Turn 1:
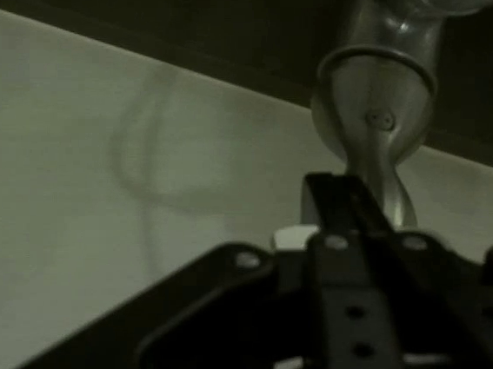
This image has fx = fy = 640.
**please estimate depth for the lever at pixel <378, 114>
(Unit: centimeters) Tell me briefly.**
The lever at pixel <378, 114> sits about 24.6 cm away.

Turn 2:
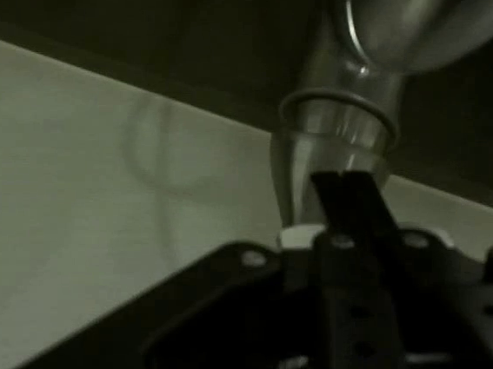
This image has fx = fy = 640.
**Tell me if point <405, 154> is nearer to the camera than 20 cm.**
no

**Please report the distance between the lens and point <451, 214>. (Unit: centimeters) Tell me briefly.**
About 36.4 cm from the camera.

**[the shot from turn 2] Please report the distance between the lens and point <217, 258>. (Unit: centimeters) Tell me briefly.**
Somewhere near 12.1 cm.

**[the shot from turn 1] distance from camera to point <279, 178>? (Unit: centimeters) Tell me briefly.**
36.5 cm or so.

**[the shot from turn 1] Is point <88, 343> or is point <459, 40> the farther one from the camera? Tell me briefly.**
Point <459, 40>, I'd say.

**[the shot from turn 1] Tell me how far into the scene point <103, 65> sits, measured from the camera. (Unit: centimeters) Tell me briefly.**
Depth: 37.3 cm.

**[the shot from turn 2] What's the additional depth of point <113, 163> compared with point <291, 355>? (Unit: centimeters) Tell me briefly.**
Just about 23.2 cm.

